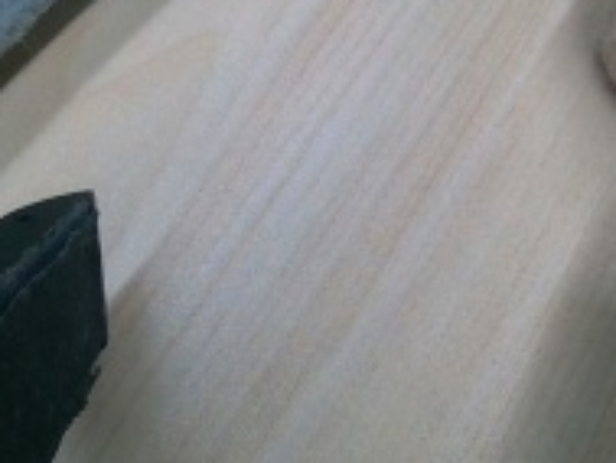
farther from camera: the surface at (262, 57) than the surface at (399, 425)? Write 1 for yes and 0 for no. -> 1
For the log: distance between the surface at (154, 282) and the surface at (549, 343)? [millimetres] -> 59
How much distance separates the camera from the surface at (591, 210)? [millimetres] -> 112
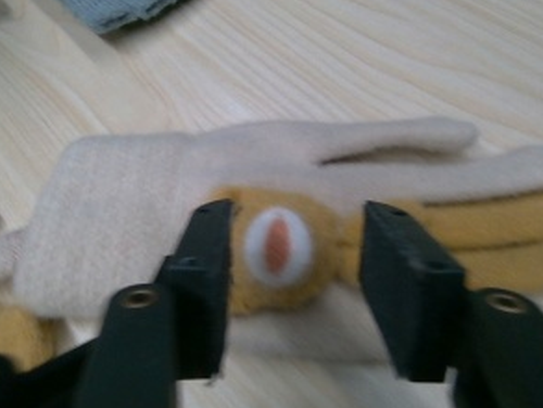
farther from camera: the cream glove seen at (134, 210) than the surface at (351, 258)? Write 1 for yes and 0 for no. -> 1
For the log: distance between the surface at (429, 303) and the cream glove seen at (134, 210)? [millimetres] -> 102
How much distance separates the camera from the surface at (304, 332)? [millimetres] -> 131
